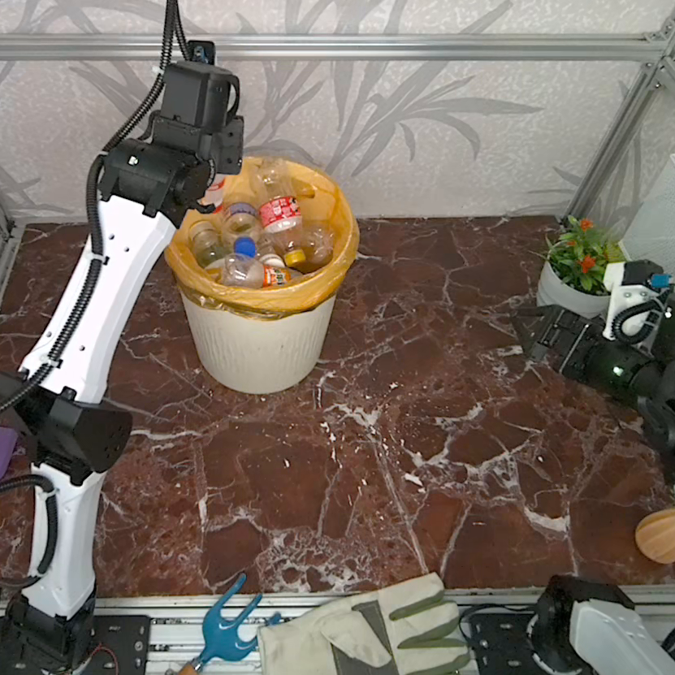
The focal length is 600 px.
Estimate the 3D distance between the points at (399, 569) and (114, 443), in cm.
47.5
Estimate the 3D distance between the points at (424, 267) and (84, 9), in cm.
74.8
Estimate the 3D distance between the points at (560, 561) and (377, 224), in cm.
66.6
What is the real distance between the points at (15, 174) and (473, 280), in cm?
90.9
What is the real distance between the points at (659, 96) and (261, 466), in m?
0.90
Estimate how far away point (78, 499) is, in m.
0.58
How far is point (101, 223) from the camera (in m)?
0.53
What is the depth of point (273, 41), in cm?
96.6
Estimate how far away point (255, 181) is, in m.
0.90
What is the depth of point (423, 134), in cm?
112.5
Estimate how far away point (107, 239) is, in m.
0.53
